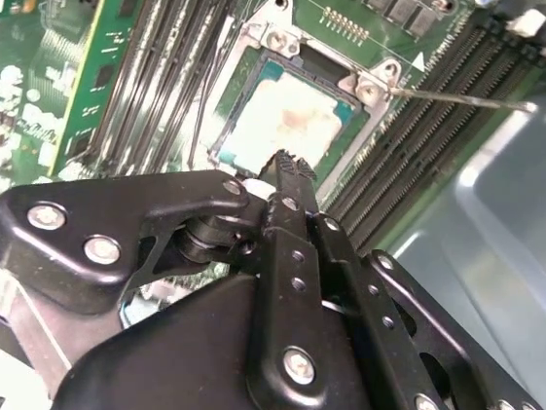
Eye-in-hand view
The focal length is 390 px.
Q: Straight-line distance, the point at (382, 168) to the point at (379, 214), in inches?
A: The distance is about 1.1 in.
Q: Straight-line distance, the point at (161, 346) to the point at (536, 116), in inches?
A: The distance is about 7.5 in.
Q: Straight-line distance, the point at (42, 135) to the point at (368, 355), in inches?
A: The distance is about 7.1 in.
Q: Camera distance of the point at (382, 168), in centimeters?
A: Maybe 19.7 cm.
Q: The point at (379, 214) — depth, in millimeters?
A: Roughly 212 mm.
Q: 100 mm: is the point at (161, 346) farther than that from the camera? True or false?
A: False.
